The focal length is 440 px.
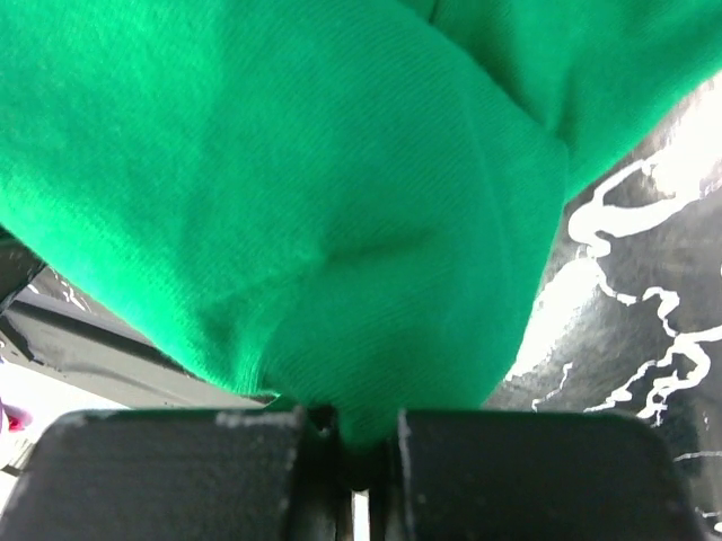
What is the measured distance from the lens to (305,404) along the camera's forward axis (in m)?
0.081

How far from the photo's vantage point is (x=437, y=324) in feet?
0.283

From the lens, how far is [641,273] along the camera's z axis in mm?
133

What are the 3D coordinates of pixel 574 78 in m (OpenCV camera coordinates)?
(0.046, -0.043, 0.095)

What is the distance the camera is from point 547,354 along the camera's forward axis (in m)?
0.175

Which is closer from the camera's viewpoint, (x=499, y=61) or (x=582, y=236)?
(x=499, y=61)

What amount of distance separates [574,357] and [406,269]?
0.117 m

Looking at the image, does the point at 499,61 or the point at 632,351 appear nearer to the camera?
the point at 499,61

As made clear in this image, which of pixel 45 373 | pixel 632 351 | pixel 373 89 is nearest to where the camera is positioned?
pixel 373 89

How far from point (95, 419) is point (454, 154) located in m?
0.076

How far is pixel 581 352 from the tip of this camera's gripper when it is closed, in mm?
87

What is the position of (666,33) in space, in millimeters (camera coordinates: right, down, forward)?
(60, -48, 87)

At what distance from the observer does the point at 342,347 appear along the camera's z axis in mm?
82

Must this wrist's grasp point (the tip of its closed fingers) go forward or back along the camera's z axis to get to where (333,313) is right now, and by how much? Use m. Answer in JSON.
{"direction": "back", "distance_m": 0.066}

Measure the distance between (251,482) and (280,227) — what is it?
6.1 cm

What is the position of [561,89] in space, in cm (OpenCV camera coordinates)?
(4.3, -4.1, 9.7)

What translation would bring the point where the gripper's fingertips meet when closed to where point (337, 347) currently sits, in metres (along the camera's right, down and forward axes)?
(-0.003, -0.006, -0.068)

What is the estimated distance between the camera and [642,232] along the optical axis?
123mm

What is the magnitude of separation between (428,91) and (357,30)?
0.018m

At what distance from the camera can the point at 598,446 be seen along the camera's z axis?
0.032 metres

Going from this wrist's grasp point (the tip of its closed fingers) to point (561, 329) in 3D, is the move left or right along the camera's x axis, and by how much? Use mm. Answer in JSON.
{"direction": "right", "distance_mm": 74}

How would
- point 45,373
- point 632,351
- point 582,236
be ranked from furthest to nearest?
point 45,373 → point 632,351 → point 582,236

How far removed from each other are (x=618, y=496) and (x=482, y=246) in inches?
2.59

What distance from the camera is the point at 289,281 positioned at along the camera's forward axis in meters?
0.087

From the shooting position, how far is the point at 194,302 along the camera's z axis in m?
0.088

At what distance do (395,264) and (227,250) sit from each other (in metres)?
0.033

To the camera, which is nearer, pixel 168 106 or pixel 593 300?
pixel 168 106
